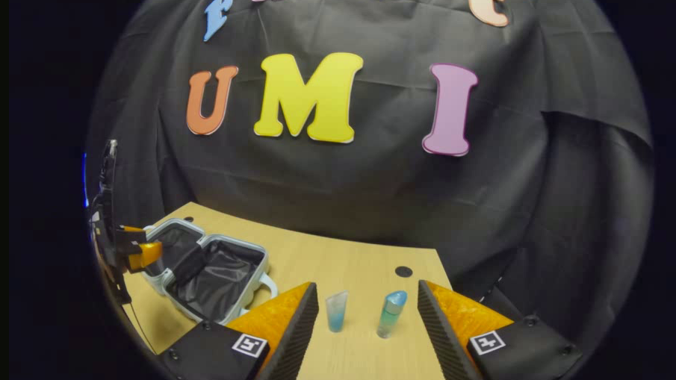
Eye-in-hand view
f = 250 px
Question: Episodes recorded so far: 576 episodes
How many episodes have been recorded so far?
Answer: 576 episodes

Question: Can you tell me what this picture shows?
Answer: A gripper reaches toward two small bluish containers on a light wooden table, with an open case to the left and colourful letters on a black cloth behind.

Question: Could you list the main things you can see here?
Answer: Colourful letters, an open case, two small bluish containers, a table, black cloth and grippers

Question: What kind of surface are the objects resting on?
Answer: A light wooden table

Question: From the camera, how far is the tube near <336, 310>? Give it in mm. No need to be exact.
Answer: Maybe 427 millimeters.

